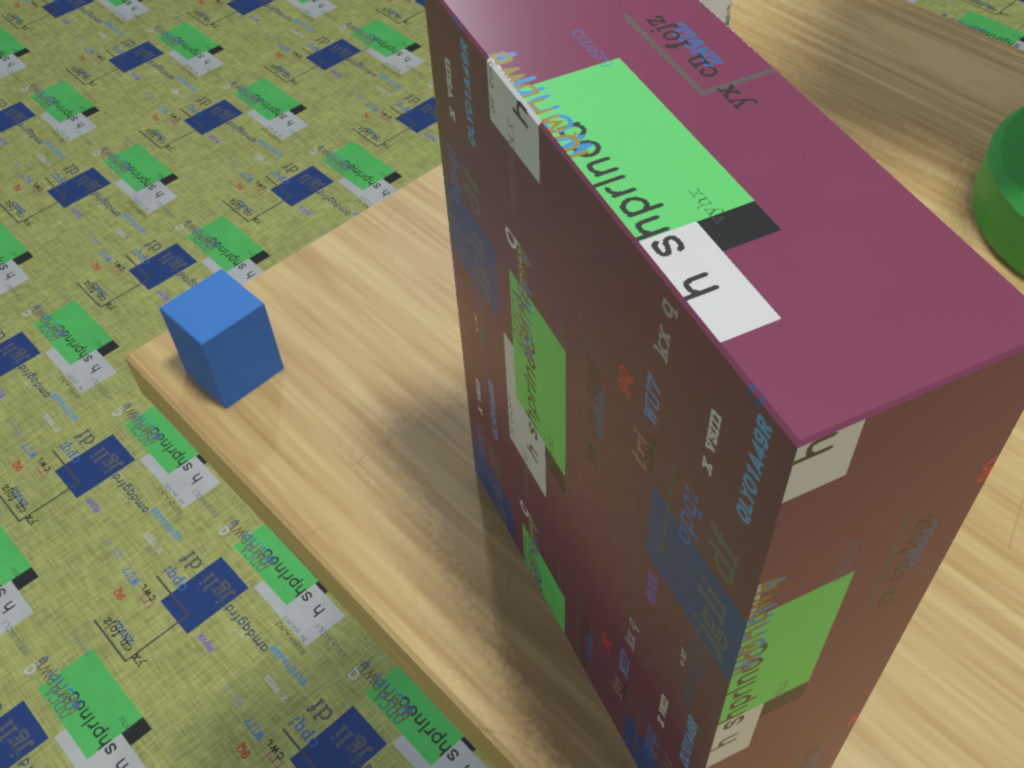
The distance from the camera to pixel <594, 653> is 14 inches.
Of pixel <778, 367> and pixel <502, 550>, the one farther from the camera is pixel <502, 550>.
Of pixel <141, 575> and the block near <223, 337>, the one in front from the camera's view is the block near <223, 337>.
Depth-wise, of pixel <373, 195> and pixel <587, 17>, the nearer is pixel <587, 17>.
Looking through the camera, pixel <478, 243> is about 12 inches away.
